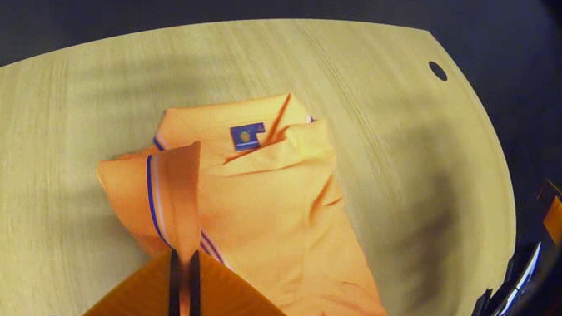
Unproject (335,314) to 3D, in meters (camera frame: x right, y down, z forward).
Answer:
(0.082, 0.194, 0.250)

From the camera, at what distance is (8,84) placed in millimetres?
225

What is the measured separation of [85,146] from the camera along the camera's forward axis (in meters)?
0.241

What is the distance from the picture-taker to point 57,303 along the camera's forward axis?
0.534 ft

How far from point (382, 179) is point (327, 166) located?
92 mm

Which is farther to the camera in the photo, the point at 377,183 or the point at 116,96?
the point at 377,183

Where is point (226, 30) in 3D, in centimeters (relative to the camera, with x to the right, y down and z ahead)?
(-7.2, -22.9, 37.1)

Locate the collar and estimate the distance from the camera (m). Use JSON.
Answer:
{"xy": [290, 132], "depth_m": 0.305}

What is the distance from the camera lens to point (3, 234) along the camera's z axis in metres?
0.165

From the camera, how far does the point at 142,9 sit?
0.274 meters

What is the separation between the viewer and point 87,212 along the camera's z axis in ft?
0.700

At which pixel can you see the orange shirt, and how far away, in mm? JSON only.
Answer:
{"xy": [282, 207], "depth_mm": 273}

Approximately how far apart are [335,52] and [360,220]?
0.985 ft

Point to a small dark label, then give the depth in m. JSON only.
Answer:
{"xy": [246, 135], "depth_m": 0.298}

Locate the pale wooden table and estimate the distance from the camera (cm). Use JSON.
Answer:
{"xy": [24, 207], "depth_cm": 18.8}

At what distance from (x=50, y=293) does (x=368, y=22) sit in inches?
29.08

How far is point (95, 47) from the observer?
29.2cm

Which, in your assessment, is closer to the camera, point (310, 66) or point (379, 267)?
point (379, 267)

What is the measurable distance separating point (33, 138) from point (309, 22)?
19.51 inches

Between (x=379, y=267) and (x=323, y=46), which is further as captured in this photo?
(x=323, y=46)

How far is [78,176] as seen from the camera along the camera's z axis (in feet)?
0.738
